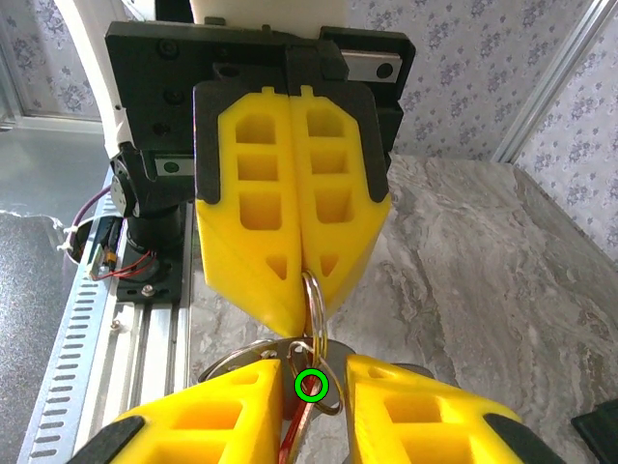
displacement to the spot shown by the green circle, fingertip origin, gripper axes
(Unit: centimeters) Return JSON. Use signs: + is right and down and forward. {"right_cm": -0.1, "down_cm": 0.1, "forward_cm": -0.2}
